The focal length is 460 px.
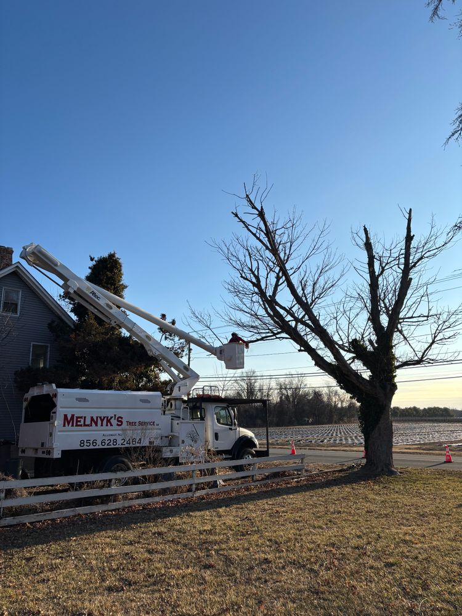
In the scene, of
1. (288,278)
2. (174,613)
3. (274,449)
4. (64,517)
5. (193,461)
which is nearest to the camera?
(174,613)

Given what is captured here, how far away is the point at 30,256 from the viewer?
13.1m

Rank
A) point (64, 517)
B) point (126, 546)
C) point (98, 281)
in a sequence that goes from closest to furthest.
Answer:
1. point (126, 546)
2. point (64, 517)
3. point (98, 281)

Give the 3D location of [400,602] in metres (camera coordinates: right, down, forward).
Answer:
(1.67, 2.90, 4.57)

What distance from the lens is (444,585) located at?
499 centimetres

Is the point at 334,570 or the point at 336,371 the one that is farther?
the point at 336,371

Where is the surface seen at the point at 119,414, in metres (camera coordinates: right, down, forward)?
(-2.72, 2.60, 11.36)

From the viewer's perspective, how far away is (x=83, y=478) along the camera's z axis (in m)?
8.77

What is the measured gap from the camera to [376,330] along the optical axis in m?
15.5

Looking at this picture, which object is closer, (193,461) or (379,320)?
(193,461)

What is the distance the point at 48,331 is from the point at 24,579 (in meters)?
15.7

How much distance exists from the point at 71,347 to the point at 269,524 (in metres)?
12.8

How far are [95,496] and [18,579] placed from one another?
4842 mm

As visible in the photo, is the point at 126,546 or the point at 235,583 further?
the point at 126,546

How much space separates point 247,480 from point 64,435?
5497mm

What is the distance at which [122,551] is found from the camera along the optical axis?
6.45m

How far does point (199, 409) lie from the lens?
13.9 metres

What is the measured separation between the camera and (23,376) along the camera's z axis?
1748 cm

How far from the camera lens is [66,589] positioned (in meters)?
5.08

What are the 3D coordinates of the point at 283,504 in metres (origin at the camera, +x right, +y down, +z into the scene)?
(1.09, 4.12, 9.76)

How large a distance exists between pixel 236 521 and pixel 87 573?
322 cm

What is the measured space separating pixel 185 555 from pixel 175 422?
641 cm

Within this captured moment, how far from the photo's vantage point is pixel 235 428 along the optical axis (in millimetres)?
14906
